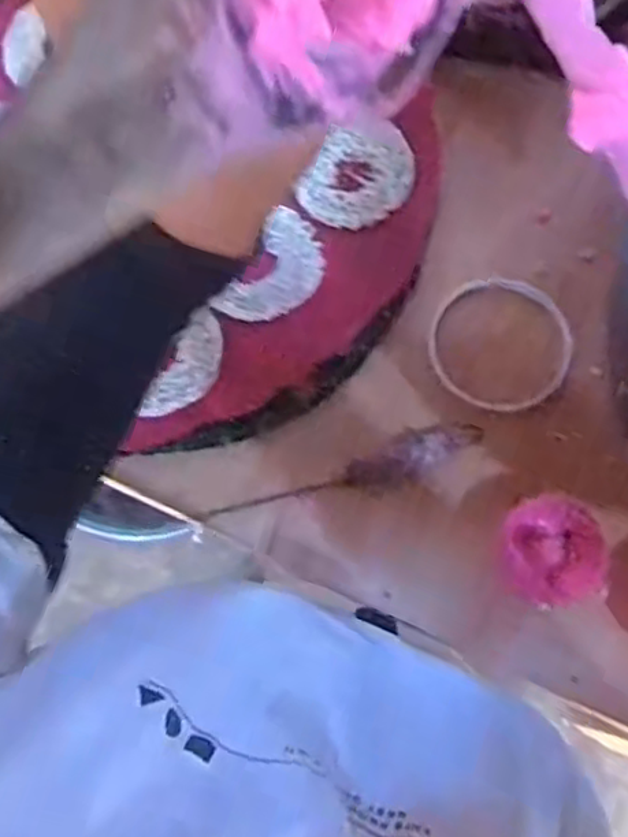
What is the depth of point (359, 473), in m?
0.508
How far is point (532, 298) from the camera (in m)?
0.518
